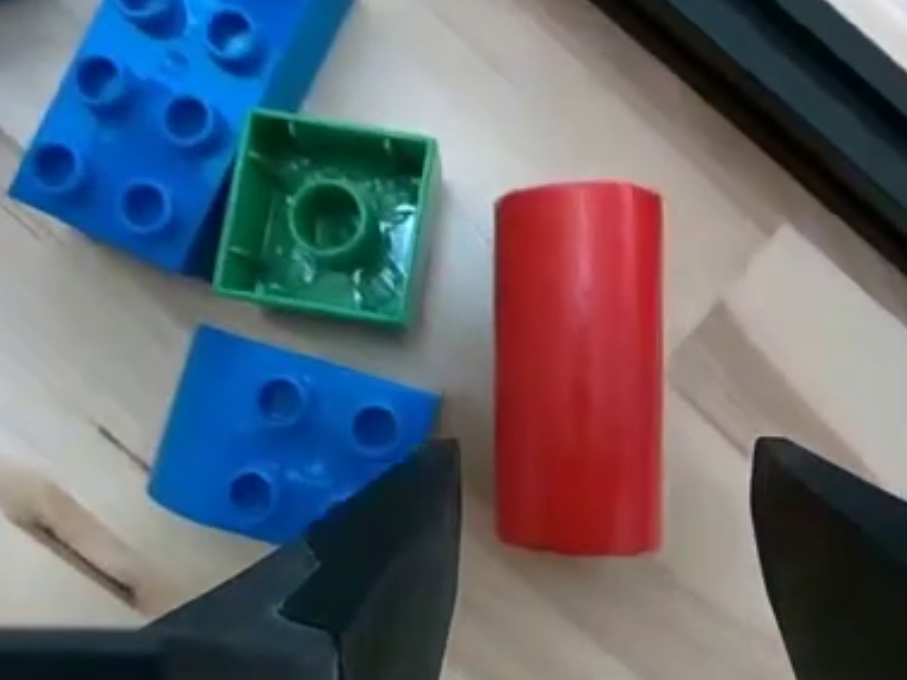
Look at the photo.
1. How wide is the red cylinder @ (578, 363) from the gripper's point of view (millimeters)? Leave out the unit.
28
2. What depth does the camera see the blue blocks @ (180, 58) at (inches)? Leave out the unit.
5.1
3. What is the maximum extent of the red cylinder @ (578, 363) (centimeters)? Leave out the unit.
5.9
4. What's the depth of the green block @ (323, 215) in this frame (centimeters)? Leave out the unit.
13.2
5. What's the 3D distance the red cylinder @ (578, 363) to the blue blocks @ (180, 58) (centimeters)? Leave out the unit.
8.5
